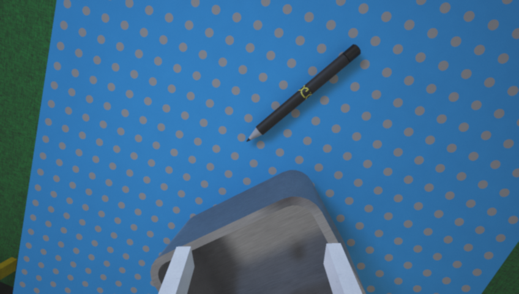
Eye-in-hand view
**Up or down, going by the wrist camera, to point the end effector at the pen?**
Should be up.

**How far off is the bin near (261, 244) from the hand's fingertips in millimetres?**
It measures 126 mm.

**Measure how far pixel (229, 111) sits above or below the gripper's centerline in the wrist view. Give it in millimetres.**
Around 49 mm up, I think.

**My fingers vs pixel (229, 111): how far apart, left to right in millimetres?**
Maybe 28 mm left.

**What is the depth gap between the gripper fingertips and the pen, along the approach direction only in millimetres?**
Estimated 114 mm.

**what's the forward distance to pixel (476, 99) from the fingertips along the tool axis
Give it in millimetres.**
Still 104 mm.

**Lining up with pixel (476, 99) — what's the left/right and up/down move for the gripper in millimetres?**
Go 194 mm right and 65 mm up.

